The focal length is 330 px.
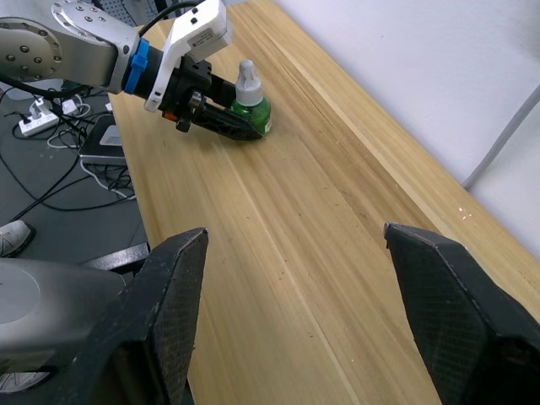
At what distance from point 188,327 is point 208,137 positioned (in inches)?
12.75

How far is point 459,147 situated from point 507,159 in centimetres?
5.1

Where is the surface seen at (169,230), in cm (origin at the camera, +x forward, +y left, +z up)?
(31.0, 9.4, -2.8)

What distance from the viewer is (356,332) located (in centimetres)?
25.1

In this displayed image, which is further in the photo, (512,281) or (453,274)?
(512,281)

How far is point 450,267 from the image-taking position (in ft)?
0.232

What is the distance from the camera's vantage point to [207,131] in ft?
1.272

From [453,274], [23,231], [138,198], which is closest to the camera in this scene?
[453,274]

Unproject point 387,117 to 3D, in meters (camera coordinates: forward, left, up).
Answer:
(0.399, -0.143, 0.101)

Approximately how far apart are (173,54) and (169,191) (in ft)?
0.430

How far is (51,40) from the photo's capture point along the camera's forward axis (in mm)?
242

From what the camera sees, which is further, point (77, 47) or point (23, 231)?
point (23, 231)

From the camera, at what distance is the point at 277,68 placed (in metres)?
0.460

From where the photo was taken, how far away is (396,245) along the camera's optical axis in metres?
0.097

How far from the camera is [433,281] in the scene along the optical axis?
75 mm

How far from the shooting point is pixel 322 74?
1.492ft

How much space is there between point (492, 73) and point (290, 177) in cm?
20.0

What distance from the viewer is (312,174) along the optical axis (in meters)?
0.346

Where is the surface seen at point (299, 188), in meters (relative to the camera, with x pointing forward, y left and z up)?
(0.334, -0.030, 0.013)

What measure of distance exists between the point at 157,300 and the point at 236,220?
25.0 cm

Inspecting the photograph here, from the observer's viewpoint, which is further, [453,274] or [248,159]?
[248,159]

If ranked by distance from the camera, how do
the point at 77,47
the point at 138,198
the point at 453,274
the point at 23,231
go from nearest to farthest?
1. the point at 453,274
2. the point at 77,47
3. the point at 138,198
4. the point at 23,231

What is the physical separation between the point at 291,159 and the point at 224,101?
0.311ft
